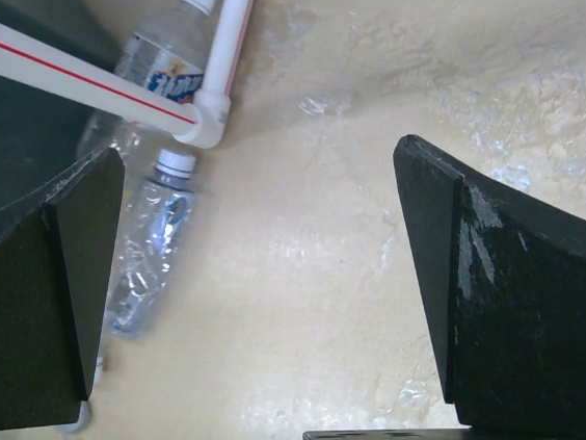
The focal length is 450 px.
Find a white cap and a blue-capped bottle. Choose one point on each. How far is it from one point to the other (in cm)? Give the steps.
White cap: pixel (175, 163), depth: about 38.4 cm
Blue-capped bottle: pixel (160, 208), depth: about 39.5 cm
Gap across the image: about 4.1 cm
Depth gap = 39.5 - 38.4 = 1.1 cm
Total distance = sqrt(gap across the image^2 + depth gap^2) = sqrt(4.1^2 + 1.1^2) = 4.2 cm
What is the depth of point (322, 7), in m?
0.427
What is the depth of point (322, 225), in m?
0.372
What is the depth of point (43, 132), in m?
0.402
